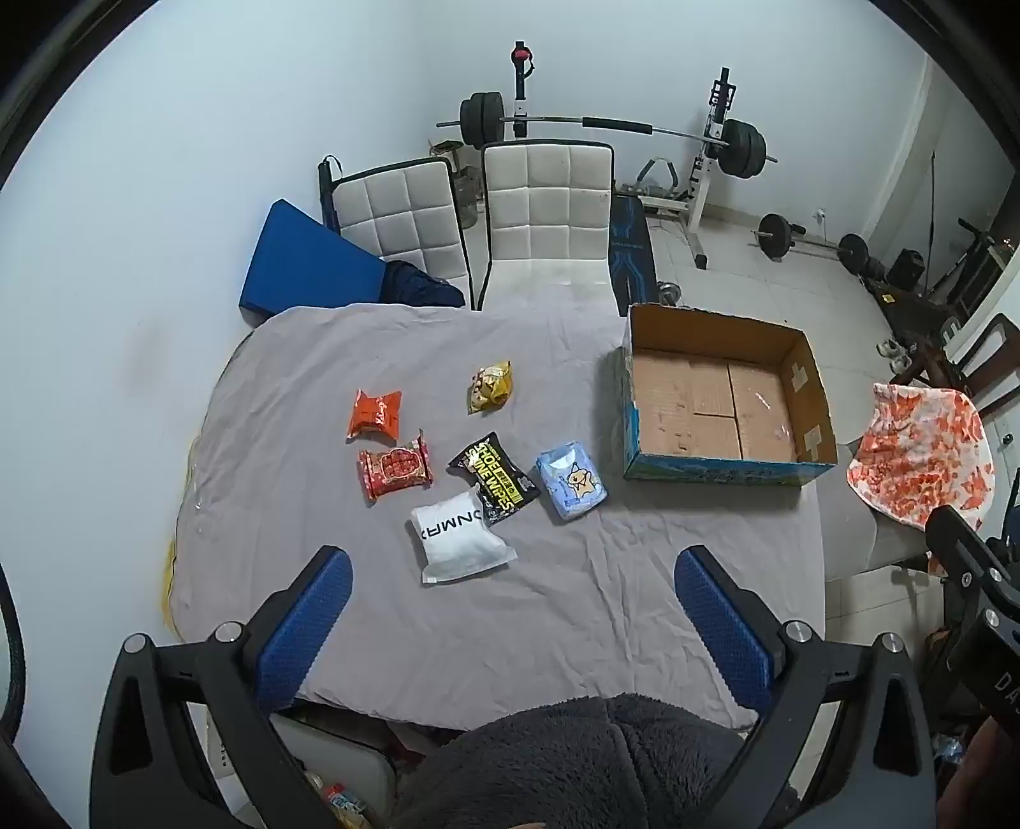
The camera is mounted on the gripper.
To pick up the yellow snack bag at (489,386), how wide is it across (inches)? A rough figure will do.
Roughly 3in.
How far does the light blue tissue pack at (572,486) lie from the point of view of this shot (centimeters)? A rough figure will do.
Roughly 54cm.
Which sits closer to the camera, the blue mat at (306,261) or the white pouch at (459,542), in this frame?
The white pouch.
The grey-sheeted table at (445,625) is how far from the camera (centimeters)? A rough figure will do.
Roughly 49cm.
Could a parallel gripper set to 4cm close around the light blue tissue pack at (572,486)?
No.
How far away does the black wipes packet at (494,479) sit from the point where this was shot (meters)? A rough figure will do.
Roughly 0.57m.
